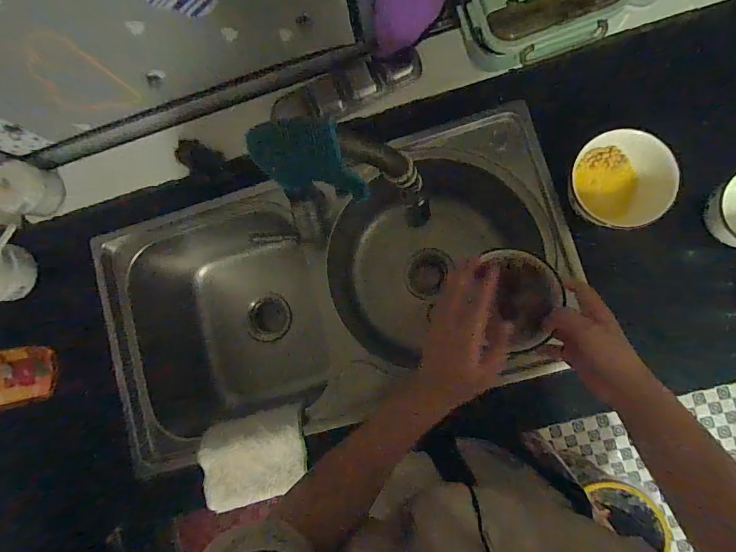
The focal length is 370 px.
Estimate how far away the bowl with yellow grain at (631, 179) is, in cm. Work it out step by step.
Edges: (569, 179), (680, 179)
Real size ≈ 15.9 cm
Size in pixels = 680 − 569 = 111 px
Distance = focal length × real size / size in pixels = 370 × 15.9 / 111 = 53.0 cm
